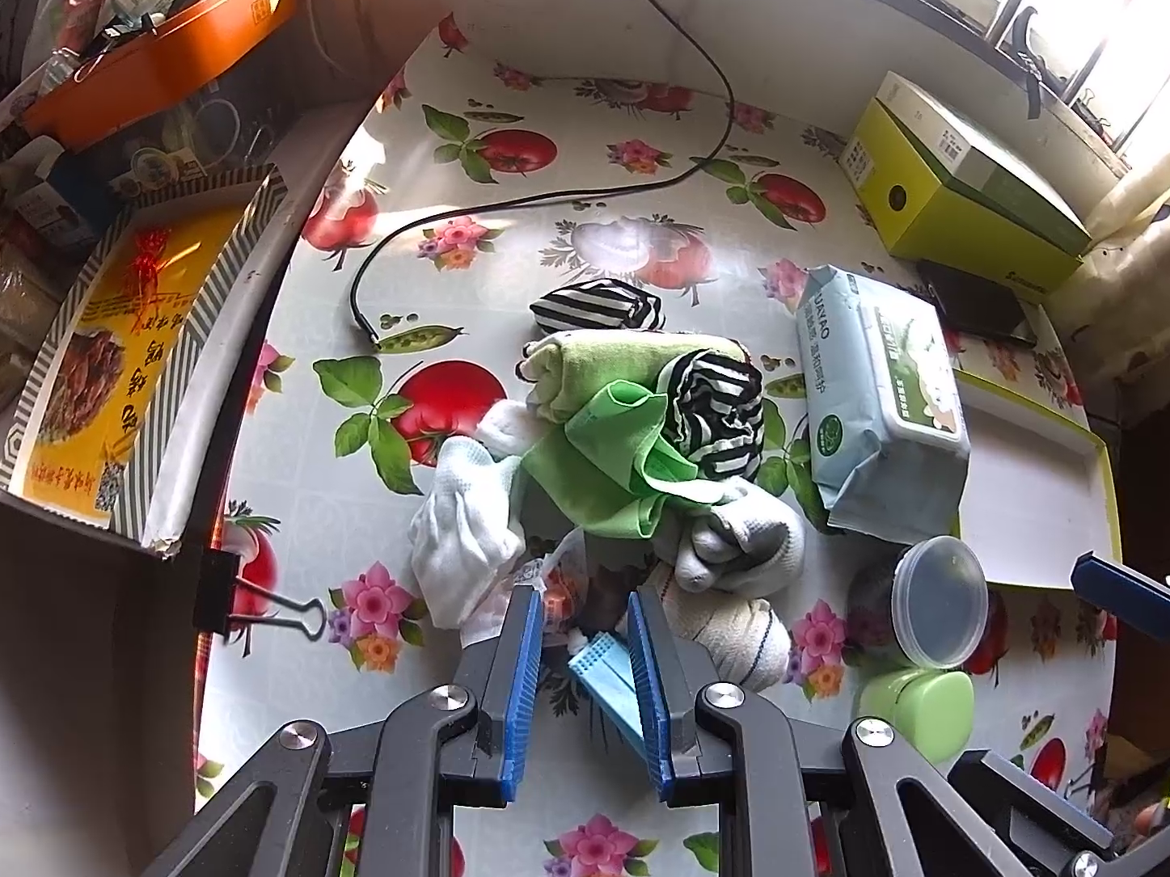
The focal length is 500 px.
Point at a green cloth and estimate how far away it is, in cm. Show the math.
Position in the image: (607, 467)
Edge pixels: (580, 411), (654, 527)
Apparent span = √((654 − 580)² + (527 − 411)²) = 138 px
True span ≈ 6.0 cm
Depth = focal length × true span ÷ apparent span = 500 × 6.0 ÷ 138 = 21.7 cm
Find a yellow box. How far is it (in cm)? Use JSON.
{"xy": [922, 219], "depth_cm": 31.2}
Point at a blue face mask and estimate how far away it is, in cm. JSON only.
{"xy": [603, 668], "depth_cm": 21.0}
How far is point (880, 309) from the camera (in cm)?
25.0
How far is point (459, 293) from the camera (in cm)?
30.3
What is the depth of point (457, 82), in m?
0.346
